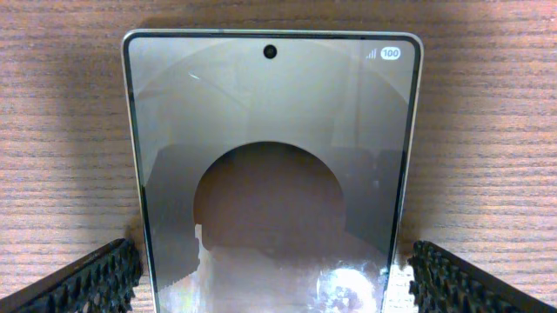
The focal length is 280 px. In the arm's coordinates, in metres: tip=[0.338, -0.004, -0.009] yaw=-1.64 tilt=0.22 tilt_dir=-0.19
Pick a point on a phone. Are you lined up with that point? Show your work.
Phone: at (273, 109)
Going straight down, the gripper lands at: (277, 256)
Offset right in the picture ≈ -0.002 m
Offset up in the picture ≈ 0.049 m
Picture right, in the arm's axes = (cos(yaw), sin(yaw)) = (cos(-1.64), sin(-1.64)) = (-0.069, -0.998)
Picture up, in the arm's axes = (-sin(yaw), cos(yaw)) = (0.998, -0.069)
Move = offset right × picture right + offset up × picture up = -0.002 × (-0.069, -0.998) + 0.049 × (0.998, -0.069) = (0.049, -0.001) m
Target = tip + move = (0.338, -0.004) + (0.049, -0.001) = (0.387, -0.005) m
Length of the move = √(0.049² + (-0.001)²) = 0.049 m
Lined up (within 0.02 m)? 0.049 ≥ 0.02, so no
